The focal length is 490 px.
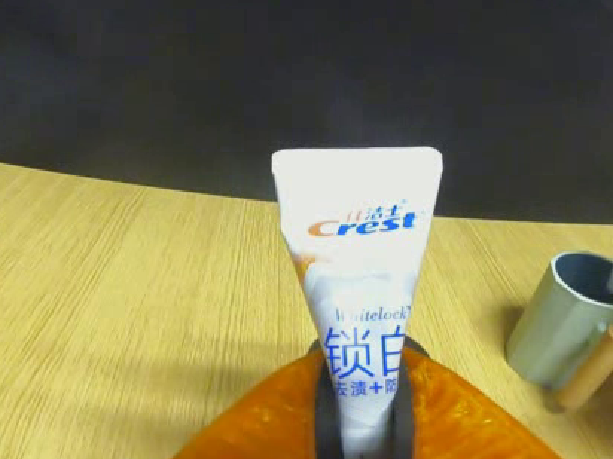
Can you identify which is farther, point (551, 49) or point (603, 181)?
point (603, 181)

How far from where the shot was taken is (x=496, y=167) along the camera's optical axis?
47.6 centimetres

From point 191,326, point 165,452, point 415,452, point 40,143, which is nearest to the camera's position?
point 415,452

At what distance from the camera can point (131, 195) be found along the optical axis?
49.6cm

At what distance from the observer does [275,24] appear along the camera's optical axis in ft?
1.202

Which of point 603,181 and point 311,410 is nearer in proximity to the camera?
point 311,410

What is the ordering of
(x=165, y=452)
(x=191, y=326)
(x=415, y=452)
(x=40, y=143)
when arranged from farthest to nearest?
(x=40, y=143) > (x=191, y=326) > (x=165, y=452) > (x=415, y=452)

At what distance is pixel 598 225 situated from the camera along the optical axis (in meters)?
0.539

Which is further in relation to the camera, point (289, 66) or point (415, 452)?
point (289, 66)

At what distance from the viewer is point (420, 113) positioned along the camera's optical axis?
430 millimetres

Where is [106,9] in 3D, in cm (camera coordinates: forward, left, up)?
(35.6, 18.7, 21.2)

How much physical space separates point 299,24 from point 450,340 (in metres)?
0.331

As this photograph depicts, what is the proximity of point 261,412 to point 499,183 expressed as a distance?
17.91 inches

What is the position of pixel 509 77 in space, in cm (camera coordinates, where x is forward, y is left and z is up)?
(39.7, -19.1, 15.9)

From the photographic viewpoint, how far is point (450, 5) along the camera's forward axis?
34.7 centimetres

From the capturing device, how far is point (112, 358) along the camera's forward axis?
0.322 m

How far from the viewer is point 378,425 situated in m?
0.111

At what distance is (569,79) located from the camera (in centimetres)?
39.5

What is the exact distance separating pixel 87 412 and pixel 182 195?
0.298 metres

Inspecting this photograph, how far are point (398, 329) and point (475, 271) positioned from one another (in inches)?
15.22

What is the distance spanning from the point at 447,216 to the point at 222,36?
1.081 ft

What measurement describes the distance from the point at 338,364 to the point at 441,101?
0.372m

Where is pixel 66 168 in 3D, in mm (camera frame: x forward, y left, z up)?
(492, 276, 67)
